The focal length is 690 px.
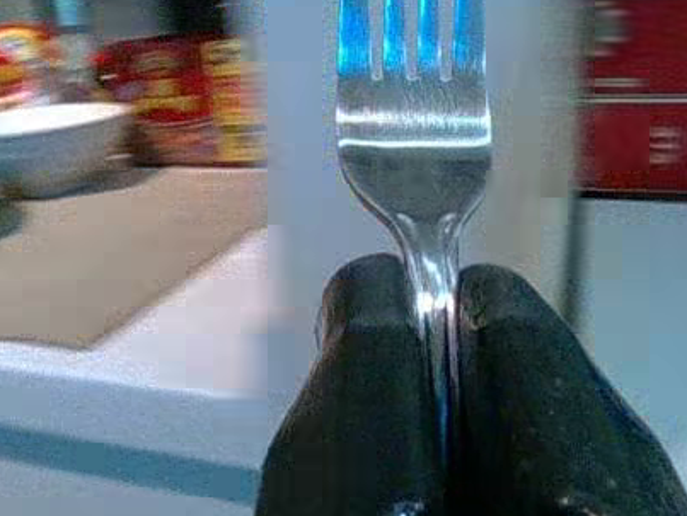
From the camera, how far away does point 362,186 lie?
11.4cm

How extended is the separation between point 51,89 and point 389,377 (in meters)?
0.78

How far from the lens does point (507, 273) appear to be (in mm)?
91

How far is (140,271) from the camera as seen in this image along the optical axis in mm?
431

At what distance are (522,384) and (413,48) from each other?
0.241 feet

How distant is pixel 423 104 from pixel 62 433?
0.28m

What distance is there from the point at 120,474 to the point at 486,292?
294 mm

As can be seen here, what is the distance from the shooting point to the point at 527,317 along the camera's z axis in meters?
0.08

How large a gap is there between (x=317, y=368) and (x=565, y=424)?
0.084ft

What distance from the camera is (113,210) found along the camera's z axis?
0.56 m

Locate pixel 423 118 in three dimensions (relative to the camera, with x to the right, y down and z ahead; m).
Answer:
(0.014, -0.024, 0.117)

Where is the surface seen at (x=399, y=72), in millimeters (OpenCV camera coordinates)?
(10, -32, 119)

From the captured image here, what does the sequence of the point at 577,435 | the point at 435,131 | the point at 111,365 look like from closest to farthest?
the point at 577,435 < the point at 435,131 < the point at 111,365

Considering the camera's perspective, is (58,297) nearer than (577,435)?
No

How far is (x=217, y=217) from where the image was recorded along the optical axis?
1.729 ft

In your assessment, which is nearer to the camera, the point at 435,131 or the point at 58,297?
the point at 435,131

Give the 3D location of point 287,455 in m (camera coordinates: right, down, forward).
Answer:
(-0.005, 0.018, 0.064)

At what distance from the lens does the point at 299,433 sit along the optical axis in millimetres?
65

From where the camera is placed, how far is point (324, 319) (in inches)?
3.33

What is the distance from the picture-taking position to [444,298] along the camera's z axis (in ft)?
0.32

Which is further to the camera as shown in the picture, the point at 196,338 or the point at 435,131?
the point at 196,338

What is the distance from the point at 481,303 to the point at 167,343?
0.28m

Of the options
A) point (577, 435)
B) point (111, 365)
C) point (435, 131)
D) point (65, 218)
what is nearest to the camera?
point (577, 435)
